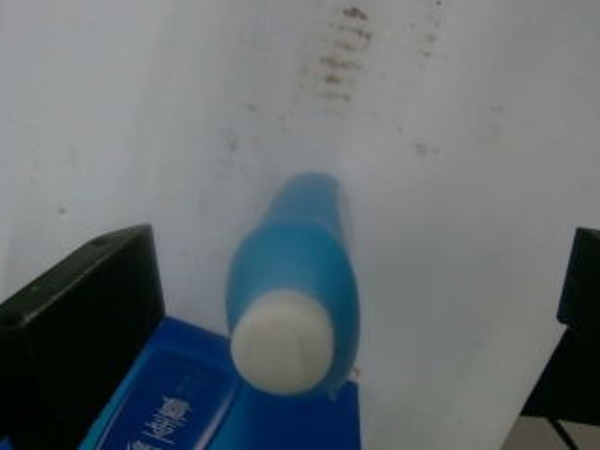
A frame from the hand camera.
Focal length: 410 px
How far does the camera sit from the white cap @ x=282, y=342? (in mm)
The estimated depth of the white cap @ x=282, y=342 from the camera is 123 mm.
Please report the distance between the lens and the blue bottle @ x=293, y=312. (in mm)
The distance from the camera to the blue bottle @ x=293, y=312 is 124 mm.
Please determine how far apart the white cap @ x=282, y=342 and the blue bottle @ x=293, y=312 are. (in mm)
A straight line from the white cap @ x=282, y=342 to the blue bottle @ x=293, y=312 would be 10 mm long.
The white cap @ x=282, y=342: how wide? (in mm)
The width of the white cap @ x=282, y=342 is 32 mm.
